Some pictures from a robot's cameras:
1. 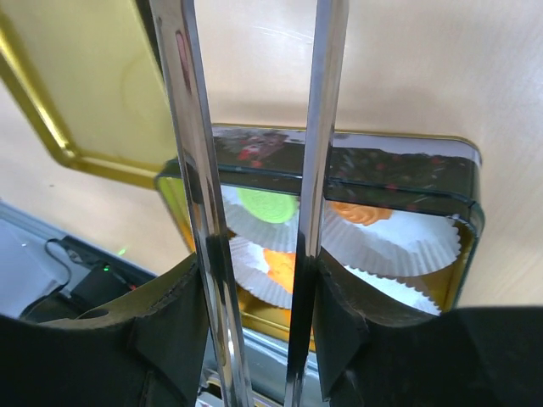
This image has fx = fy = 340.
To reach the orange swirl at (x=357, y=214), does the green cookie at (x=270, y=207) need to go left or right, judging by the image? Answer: Right.
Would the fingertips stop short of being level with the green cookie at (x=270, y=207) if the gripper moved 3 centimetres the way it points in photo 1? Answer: Yes.
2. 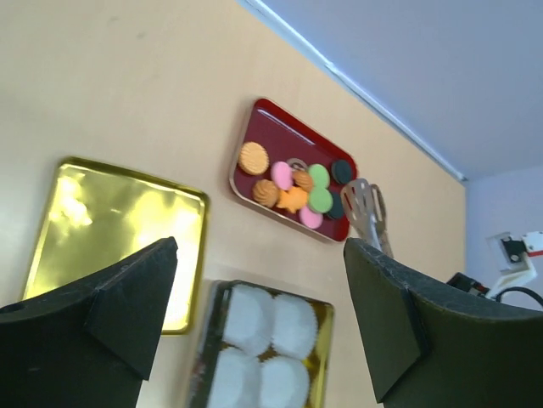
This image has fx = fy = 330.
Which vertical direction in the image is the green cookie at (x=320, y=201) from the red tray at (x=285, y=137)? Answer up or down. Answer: Down.
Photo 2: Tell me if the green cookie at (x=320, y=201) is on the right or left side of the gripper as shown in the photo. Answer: Right.
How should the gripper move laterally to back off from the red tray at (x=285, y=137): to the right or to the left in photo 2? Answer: Left.
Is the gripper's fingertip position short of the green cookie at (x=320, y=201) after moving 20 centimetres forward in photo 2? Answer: Yes.
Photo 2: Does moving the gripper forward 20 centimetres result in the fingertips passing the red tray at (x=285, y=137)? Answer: No.
